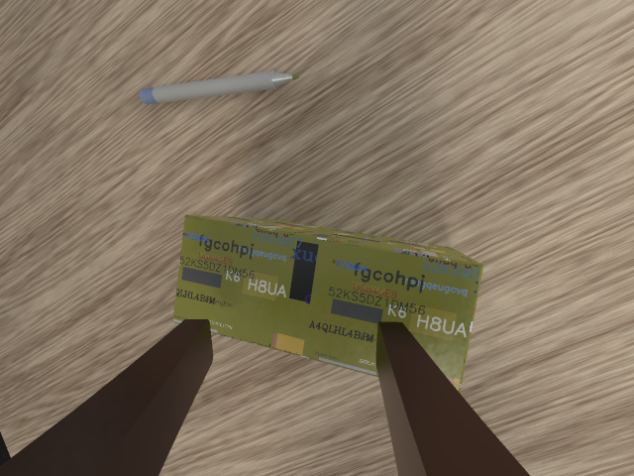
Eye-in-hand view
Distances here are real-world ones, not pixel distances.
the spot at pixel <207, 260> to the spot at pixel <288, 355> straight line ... 119 millimetres.
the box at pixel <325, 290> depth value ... 123 millimetres.
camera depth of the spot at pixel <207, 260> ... 136 millimetres.
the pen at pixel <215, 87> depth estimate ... 225 millimetres.
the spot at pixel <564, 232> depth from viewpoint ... 184 millimetres.
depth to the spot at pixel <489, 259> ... 194 millimetres.
